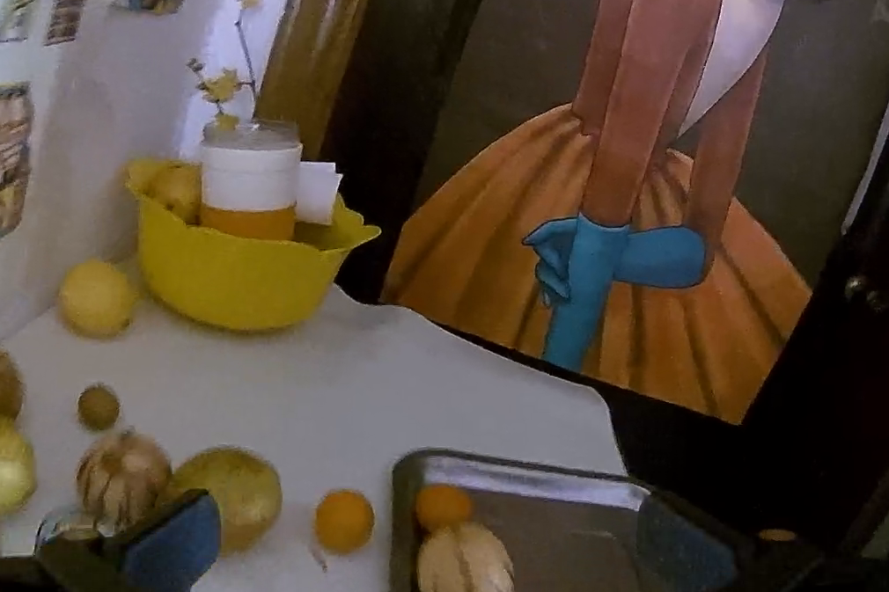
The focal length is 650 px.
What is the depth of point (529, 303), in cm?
89.9
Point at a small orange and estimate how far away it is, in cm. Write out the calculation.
Pixel: (439, 504)
Endpoints: (414, 513), (469, 497)
Size in the image = sqrt((469 - 414)^2 + (513 - 497)^2) = 57 px
Actual size: about 3.5 cm
Depth = focal length * actual size / size in the image = 650 * 3.5 / 57 = 39.9 cm
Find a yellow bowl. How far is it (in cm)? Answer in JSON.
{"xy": [214, 278], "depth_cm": 46.9}
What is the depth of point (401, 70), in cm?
78.7
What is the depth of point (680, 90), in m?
0.77
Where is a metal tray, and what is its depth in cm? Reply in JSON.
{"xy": [610, 556], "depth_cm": 40.4}
